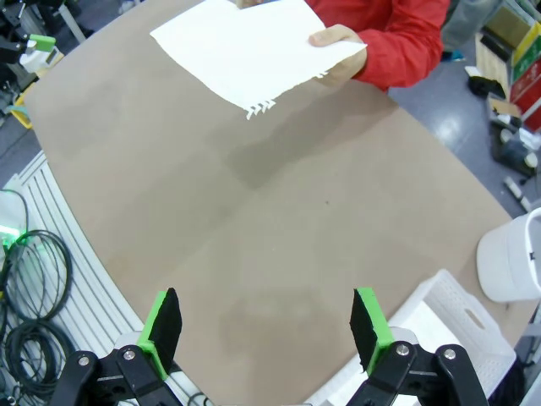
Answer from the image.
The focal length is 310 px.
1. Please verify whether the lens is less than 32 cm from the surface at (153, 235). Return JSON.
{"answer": false}
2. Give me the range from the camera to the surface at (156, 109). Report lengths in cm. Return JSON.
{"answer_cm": 54.6}
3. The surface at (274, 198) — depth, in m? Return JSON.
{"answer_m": 0.487}
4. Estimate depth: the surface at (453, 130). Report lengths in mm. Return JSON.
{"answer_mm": 1545}
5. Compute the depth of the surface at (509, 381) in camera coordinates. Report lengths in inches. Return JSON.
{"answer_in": 41.5}
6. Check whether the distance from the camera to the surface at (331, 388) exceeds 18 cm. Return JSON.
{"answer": true}
